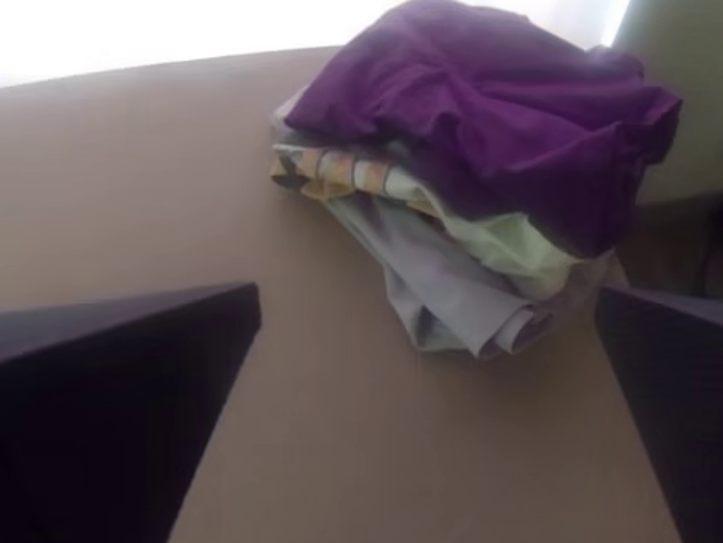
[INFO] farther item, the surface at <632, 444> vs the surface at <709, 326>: The surface at <632, 444>.
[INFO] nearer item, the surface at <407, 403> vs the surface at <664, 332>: The surface at <664, 332>.
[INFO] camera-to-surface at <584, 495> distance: 0.346 m.
